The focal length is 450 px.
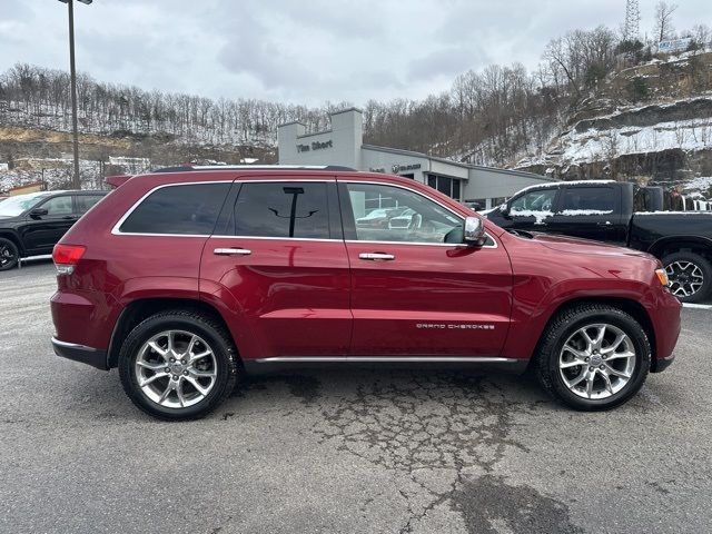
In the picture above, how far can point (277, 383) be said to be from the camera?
13.0 ft

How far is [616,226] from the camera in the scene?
23.7 feet

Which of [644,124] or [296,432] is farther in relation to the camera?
[644,124]

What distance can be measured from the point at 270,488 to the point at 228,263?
1.51 meters

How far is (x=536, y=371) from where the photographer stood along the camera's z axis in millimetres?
3430

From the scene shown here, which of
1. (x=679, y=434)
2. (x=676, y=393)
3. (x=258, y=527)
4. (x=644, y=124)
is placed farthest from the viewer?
(x=644, y=124)

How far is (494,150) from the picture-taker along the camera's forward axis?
7381 cm

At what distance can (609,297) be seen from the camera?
3.34m

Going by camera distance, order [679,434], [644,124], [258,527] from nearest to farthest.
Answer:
[258,527] < [679,434] < [644,124]

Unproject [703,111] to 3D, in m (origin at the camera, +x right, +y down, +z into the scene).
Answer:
(36.56, -16.32, 46.97)

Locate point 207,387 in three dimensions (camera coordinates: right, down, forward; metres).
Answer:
(-1.11, 0.90, 3.33)

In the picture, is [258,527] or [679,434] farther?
[679,434]

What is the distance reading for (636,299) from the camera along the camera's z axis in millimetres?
3316

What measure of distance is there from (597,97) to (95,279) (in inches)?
2735

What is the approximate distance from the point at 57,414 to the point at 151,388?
0.83 meters

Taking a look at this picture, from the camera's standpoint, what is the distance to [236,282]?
3193 millimetres

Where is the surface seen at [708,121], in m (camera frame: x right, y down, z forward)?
(36.02, -14.85, 45.69)

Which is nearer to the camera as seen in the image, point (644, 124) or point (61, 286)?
point (61, 286)

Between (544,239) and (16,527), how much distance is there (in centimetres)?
391

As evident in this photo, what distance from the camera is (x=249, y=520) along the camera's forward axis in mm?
2295

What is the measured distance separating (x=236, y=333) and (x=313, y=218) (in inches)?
39.8

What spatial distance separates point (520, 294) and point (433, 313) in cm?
65

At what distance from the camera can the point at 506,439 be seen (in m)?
3.03
